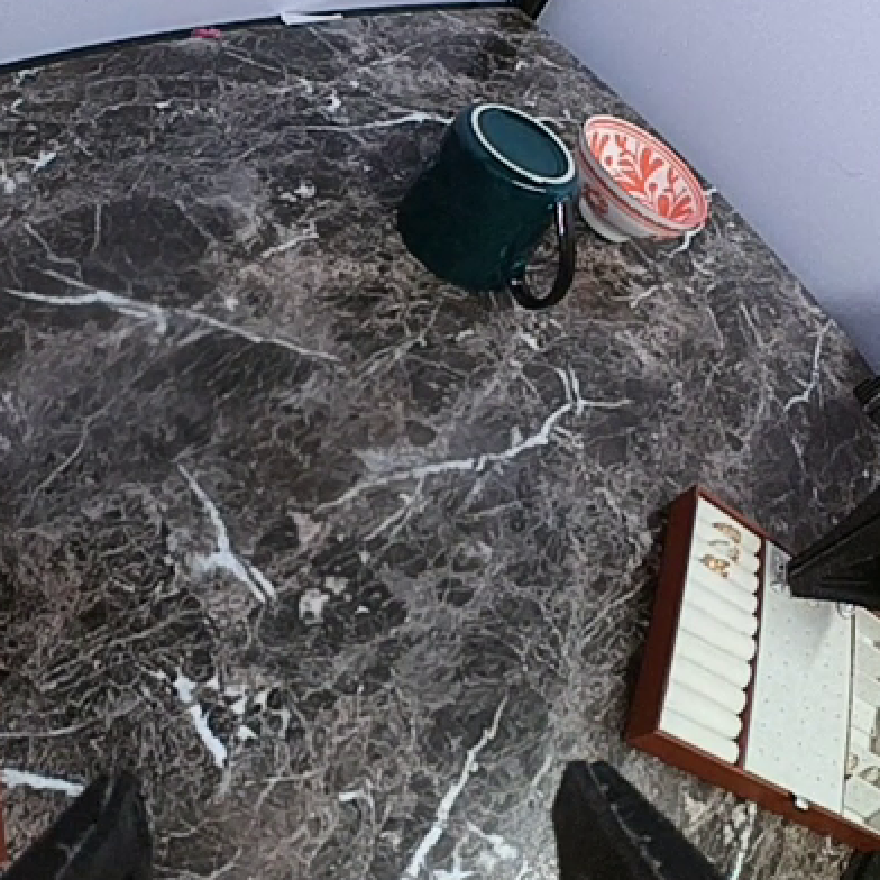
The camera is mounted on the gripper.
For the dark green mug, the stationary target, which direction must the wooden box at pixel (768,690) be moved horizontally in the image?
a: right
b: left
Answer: b
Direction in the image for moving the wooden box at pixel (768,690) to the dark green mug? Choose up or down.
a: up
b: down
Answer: a
